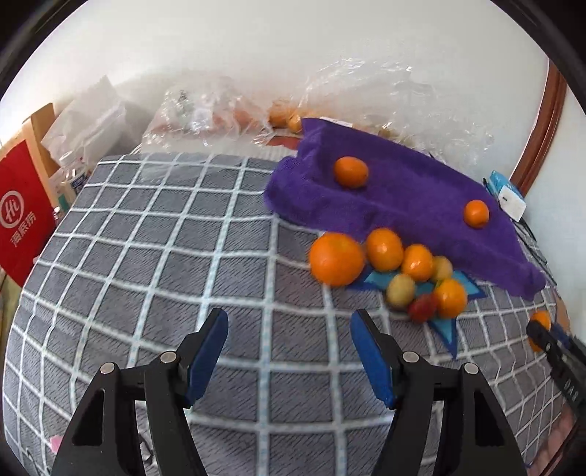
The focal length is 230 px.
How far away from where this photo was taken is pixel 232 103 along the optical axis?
261mm

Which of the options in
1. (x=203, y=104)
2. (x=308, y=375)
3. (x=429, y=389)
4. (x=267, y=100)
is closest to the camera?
(x=429, y=389)

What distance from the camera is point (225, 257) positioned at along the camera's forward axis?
0.164 metres

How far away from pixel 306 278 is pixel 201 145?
212 mm

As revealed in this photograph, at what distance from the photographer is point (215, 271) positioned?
0.156 meters

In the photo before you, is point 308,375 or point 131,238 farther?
point 131,238

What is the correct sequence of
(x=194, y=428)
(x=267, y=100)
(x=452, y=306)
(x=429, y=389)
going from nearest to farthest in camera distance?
(x=429, y=389)
(x=194, y=428)
(x=452, y=306)
(x=267, y=100)

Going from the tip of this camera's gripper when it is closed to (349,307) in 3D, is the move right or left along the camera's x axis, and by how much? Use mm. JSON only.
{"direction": "right", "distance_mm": 43}

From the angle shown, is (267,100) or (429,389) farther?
(267,100)

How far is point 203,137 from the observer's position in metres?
0.245

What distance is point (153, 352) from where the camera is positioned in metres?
0.112

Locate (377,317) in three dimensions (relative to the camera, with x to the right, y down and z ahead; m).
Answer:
(0.062, 0.045, 0.148)

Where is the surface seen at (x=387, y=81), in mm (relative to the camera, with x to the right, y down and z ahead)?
(185, -327, 302)

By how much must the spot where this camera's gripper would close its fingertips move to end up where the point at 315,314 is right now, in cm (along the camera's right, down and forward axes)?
(1.7, 0.6, 1.6)

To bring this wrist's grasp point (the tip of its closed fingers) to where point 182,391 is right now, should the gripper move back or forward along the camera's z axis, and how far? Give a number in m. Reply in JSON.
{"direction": "back", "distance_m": 0.074}

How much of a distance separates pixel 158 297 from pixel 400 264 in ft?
0.611

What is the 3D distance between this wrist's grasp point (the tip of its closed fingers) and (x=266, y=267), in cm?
4.2

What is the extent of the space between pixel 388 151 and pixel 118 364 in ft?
1.336

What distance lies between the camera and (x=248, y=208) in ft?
0.656

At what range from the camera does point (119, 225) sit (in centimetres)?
16.9

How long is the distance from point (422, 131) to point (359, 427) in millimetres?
473

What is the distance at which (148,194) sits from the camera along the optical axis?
0.198m

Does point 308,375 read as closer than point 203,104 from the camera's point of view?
Yes

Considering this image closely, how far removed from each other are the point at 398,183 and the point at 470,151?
279 mm

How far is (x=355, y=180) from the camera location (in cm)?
22.8

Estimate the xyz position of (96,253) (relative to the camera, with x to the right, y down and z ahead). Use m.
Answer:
(-0.170, 0.000, 0.144)

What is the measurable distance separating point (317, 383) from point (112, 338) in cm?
13.5
